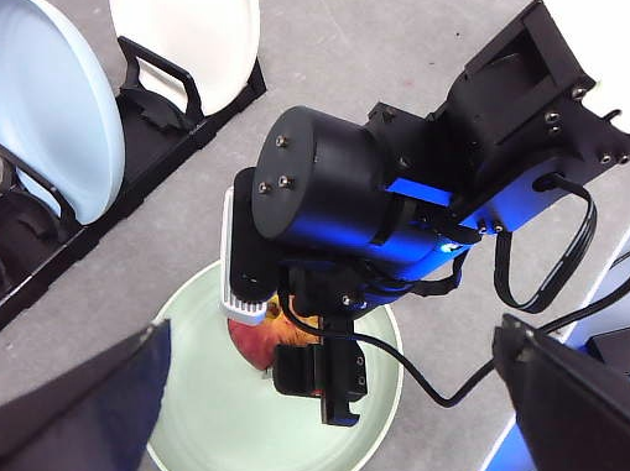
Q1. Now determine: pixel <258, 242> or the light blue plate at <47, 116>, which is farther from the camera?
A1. the light blue plate at <47, 116>

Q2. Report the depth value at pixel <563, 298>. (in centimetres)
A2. around 44.7 cm

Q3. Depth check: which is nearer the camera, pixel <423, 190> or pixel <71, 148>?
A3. pixel <423, 190>

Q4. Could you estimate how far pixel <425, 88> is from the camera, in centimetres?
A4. around 58.4 cm

